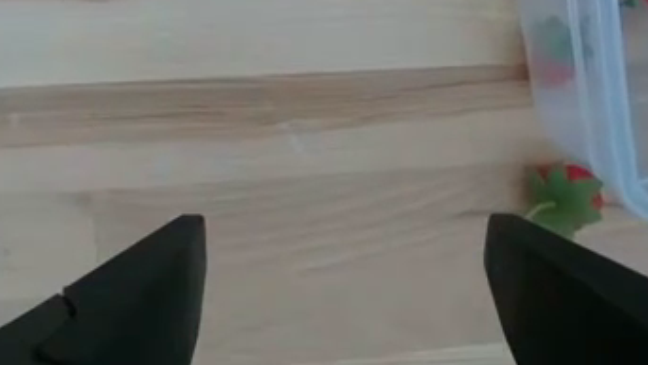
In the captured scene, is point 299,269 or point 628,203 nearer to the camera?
point 628,203

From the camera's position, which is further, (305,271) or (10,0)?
(305,271)

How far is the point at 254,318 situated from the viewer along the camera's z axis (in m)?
0.291

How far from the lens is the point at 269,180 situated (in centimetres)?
27.6

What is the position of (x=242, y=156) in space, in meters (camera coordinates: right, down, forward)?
(-0.036, -0.012, 0.270)

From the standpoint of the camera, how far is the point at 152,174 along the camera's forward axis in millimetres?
265

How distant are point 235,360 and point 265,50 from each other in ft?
0.481

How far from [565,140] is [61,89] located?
0.759 ft

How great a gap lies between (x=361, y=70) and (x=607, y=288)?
0.668ft

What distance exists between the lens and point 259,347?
11.65 inches

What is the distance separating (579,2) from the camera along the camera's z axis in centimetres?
21.2

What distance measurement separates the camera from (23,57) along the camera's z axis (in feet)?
0.796

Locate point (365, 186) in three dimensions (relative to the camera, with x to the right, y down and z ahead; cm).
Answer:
(1.9, 0.1, 28.5)

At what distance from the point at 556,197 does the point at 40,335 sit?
25.5cm

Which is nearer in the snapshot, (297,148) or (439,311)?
(297,148)

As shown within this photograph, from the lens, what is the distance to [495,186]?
297mm

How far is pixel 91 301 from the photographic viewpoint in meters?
0.072
